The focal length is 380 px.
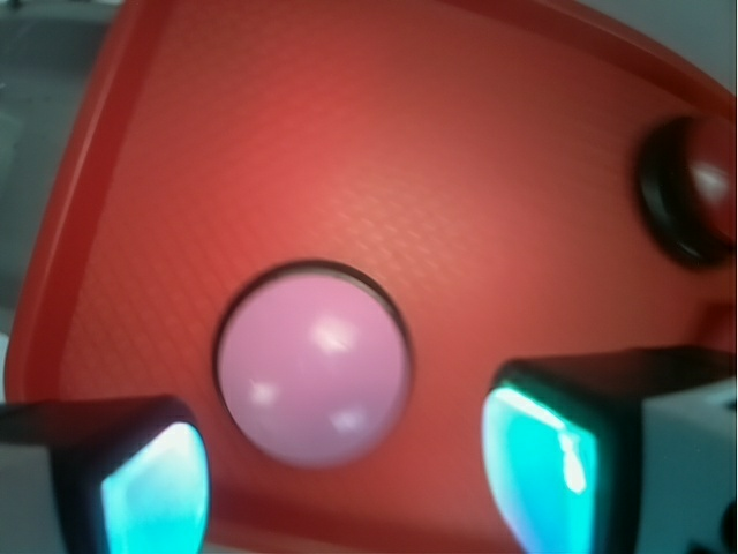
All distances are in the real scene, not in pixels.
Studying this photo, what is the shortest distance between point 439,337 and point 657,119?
0.180 metres

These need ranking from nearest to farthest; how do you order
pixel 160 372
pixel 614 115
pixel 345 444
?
pixel 345 444 < pixel 160 372 < pixel 614 115

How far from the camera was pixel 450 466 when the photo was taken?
0.574 feet

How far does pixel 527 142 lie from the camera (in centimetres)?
19.1

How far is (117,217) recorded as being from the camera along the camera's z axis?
6.72 inches

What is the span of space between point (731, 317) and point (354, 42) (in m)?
0.248

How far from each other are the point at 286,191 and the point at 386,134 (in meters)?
0.057

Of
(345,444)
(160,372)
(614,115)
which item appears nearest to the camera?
(345,444)

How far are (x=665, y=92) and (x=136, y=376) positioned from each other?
322 millimetres

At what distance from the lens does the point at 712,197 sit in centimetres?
17.4

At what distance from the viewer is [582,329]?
186 millimetres

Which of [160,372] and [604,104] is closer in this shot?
[160,372]

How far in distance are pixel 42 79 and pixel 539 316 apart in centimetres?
27.6

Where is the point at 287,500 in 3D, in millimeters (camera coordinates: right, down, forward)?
(-28, 98, 168)

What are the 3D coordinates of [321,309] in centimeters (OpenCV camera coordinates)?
(-1.1, 1.0, 14.5)

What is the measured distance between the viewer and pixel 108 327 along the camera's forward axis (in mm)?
167

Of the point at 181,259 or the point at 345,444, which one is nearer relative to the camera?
the point at 345,444

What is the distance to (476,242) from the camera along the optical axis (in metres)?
0.184

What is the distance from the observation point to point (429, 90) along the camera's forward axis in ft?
0.619

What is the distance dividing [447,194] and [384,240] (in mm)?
39

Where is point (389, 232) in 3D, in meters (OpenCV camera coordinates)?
(0.018, -0.024, 0.181)

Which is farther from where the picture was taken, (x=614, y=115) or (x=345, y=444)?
(x=614, y=115)

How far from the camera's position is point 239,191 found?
0.579 ft
